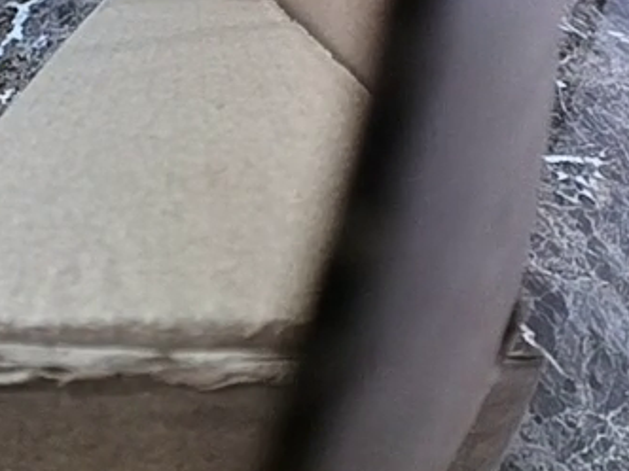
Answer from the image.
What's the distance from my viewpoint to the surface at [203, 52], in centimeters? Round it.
Looks like 10 centimeters.
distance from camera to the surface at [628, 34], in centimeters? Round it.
About 46 centimeters.
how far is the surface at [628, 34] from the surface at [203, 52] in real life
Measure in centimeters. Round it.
My estimate is 46 centimeters.
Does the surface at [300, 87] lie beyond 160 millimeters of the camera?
No.
